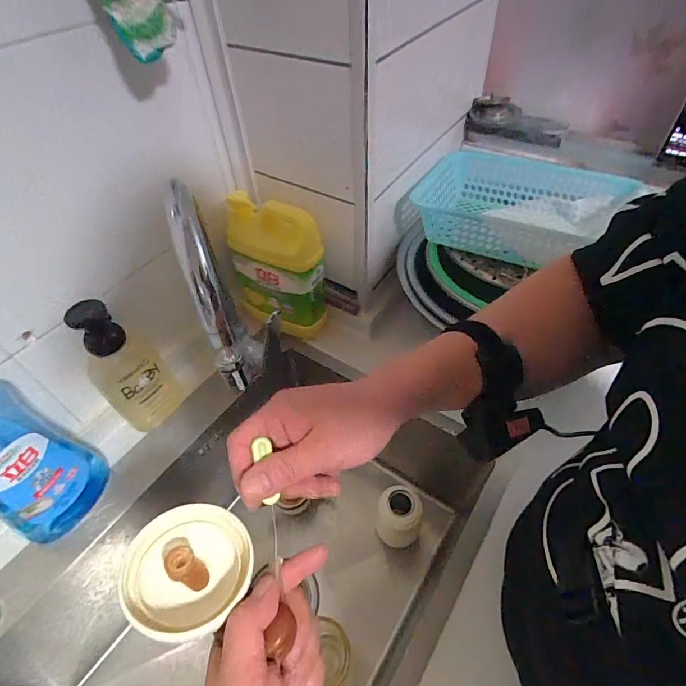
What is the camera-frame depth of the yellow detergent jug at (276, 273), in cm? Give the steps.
Edges: (277, 201), (284, 331)
Physical size across the line of sight: about 20.0 cm
Size in pixels = sqrt((284 - 277)^2 + (331 - 201)^2) = 130 px
Focal length: about 410 px
Depth = focal length * physical size / size in pixels = 410 * 20.0 / 130 = 63.1 cm
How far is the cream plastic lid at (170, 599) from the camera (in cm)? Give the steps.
Edges: (185, 504), (185, 642)
Physical size across the line of sight: about 9.1 cm
Size in pixels = 642 - 504 = 138 px
Depth = focal length * physical size / size in pixels = 410 * 9.1 / 138 = 27.0 cm
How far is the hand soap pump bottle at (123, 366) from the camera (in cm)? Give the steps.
Edges: (70, 307), (168, 418)
Physical size across the line of sight: about 19.9 cm
Size in pixels = sqrt((168 - 70)^2 + (418 - 307)^2) = 148 px
Depth = focal length * physical size / size in pixels = 410 * 19.9 / 148 = 55.1 cm
